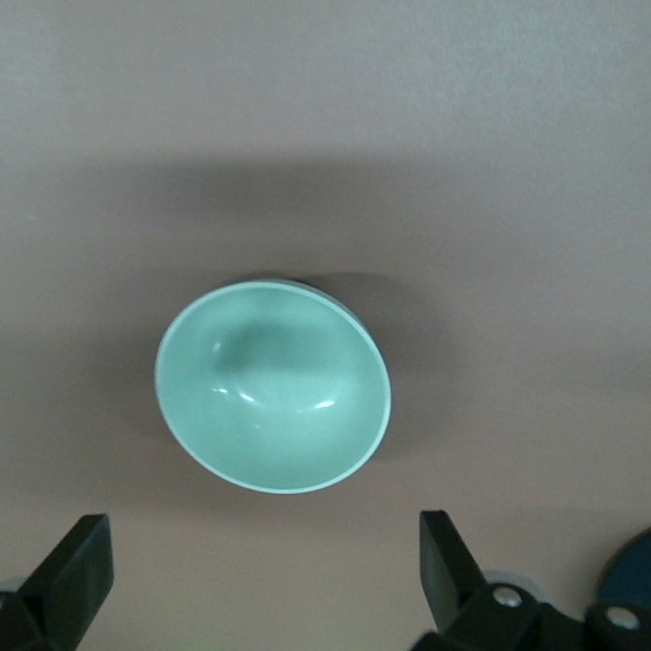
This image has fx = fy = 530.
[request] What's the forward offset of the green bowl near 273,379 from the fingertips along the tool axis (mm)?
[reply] 185 millimetres
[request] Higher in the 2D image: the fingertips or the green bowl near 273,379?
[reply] the green bowl near 273,379
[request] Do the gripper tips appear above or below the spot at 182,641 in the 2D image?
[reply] above
